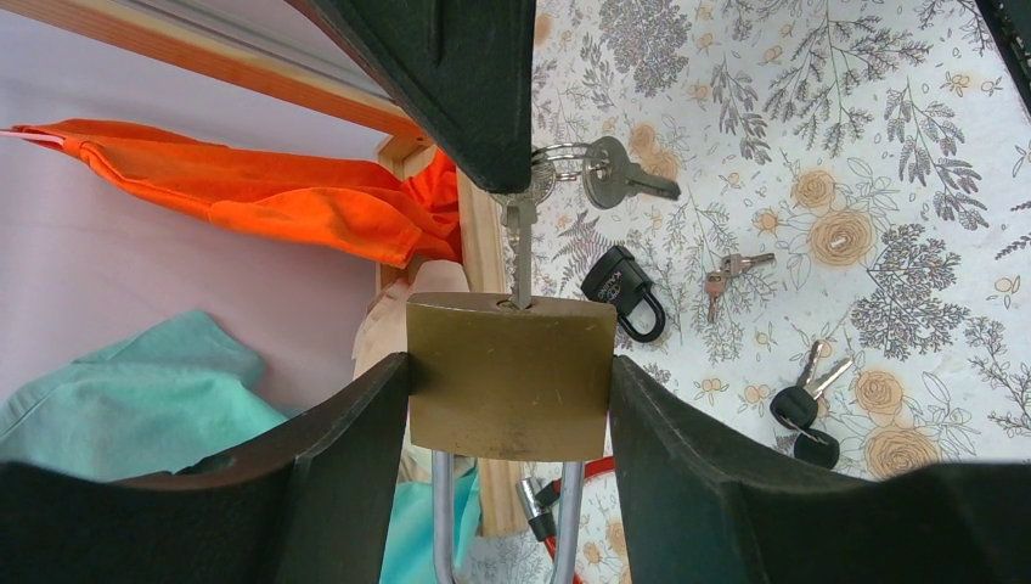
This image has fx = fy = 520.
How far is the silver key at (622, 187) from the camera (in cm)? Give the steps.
Real size: about 1.6 cm
Endpoints: (607, 208), (639, 165)
Apparent size = sqrt((639 - 607)^2 + (208 - 165)^2) = 54 px
Distance from the camera = focal length * real size / apparent size = 520 * 1.6 / 54 = 15.4 cm
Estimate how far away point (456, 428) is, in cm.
14.6
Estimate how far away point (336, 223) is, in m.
0.405
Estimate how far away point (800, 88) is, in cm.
39.1
